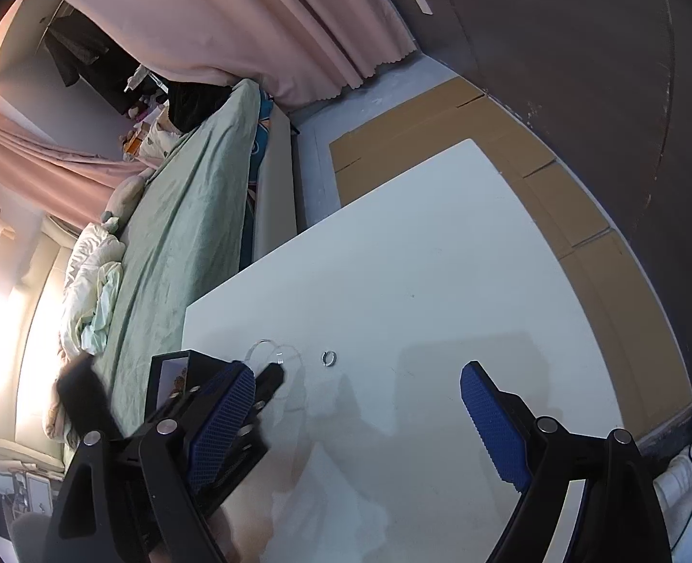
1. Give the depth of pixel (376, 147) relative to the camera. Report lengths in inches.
From the viewpoint of this photo, pixel (376, 147) is 42.3 in away.
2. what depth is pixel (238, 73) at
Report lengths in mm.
The z-distance from the camera to pixel (238, 73) is 1150 mm.
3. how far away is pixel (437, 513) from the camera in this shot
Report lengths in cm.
The camera is separated from pixel (437, 513) by 13.8 cm.
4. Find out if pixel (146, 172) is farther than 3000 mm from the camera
No.
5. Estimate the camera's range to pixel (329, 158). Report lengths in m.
In camera coordinates, pixel (329, 158) has a depth of 1.227 m.
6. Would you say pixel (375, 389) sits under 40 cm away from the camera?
Yes.
